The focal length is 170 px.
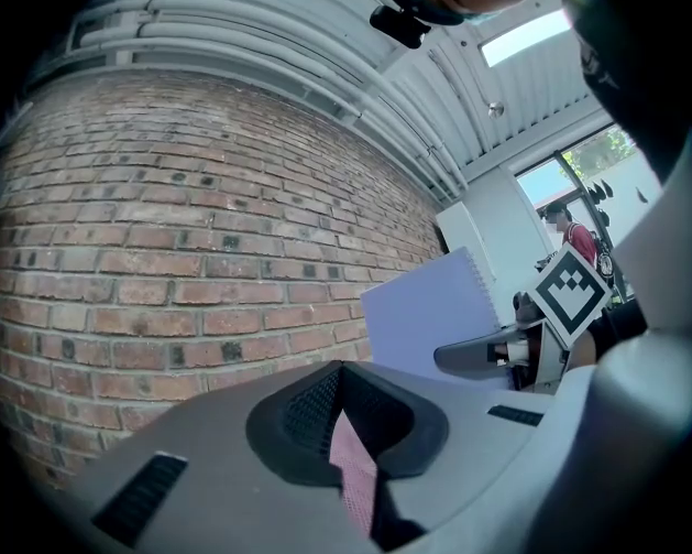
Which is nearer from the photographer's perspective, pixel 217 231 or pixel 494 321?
pixel 494 321

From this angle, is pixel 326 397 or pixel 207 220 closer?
pixel 326 397

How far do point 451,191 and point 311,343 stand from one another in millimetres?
2553

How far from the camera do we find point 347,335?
45.1cm

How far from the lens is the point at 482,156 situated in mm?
1766

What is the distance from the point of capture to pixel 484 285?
0.167 meters

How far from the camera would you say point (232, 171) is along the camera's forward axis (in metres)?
0.381

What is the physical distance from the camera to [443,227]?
4.285 ft

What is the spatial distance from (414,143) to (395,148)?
17.6 centimetres

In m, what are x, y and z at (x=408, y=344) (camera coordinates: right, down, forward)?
(0.086, 0.093, 0.211)

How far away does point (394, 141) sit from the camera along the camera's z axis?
1.184 metres

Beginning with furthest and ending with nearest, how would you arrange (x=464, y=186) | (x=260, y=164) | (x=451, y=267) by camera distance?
(x=464, y=186), (x=260, y=164), (x=451, y=267)

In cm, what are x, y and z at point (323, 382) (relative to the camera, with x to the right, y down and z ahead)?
(-1.2, 5.7, 8.1)

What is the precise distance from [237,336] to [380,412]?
12.77 inches

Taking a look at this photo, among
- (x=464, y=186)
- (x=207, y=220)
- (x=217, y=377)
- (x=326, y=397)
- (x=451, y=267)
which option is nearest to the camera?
(x=326, y=397)

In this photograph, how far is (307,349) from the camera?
368mm

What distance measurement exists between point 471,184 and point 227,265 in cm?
307.8

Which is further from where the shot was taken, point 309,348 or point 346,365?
point 309,348

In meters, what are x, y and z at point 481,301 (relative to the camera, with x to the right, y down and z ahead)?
(0.162, 0.029, 0.166)

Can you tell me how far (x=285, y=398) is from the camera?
2.39 inches

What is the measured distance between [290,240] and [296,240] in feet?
0.055

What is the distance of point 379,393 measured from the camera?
0.230 ft

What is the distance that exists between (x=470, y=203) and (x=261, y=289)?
9.361ft
